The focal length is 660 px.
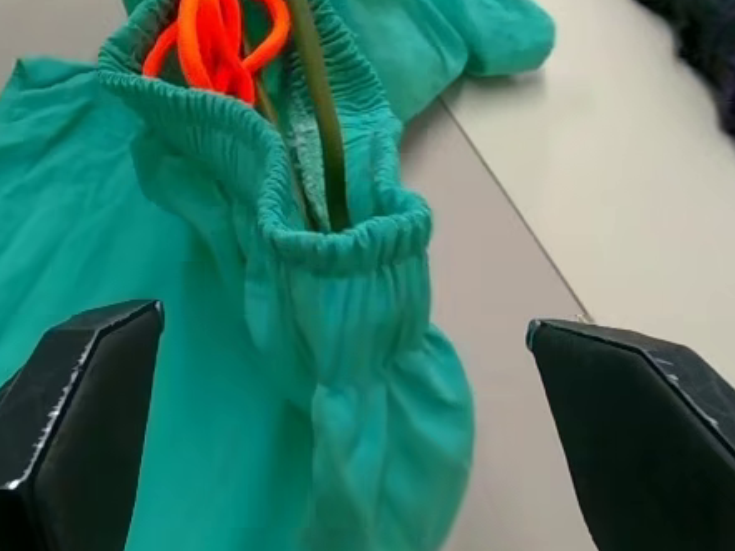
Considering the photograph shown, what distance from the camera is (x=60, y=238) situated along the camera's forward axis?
280 millimetres

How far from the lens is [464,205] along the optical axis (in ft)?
1.17

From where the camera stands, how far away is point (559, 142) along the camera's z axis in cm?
40.6

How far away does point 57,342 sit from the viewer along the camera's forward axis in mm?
73

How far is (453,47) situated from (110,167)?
20.3 centimetres

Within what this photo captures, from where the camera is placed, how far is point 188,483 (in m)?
0.24

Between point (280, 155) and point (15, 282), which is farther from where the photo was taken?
point (15, 282)

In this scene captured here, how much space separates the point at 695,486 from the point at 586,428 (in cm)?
2.2

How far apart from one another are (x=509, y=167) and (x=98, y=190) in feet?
0.73

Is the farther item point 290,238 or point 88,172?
point 88,172

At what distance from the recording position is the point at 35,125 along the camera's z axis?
308mm

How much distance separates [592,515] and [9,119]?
0.32 metres

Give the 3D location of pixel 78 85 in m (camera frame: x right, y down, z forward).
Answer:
(-0.148, -0.098, 0.327)

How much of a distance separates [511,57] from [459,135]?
5.7 cm

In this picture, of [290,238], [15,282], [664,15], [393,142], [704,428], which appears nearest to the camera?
[704,428]

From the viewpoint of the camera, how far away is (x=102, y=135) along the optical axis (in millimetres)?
314

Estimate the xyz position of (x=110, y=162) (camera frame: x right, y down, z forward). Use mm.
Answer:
(-123, -55, 306)

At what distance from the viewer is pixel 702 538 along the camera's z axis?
6.9cm

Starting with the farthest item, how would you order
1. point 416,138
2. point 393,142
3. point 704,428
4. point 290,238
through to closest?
point 416,138 → point 393,142 → point 290,238 → point 704,428

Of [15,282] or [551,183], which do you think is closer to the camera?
[15,282]

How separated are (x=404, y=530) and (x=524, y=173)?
0.26 m

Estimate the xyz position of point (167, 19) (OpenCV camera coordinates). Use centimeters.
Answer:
(-5.3, -6.8, 17.0)

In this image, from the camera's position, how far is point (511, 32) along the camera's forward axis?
39.3 centimetres
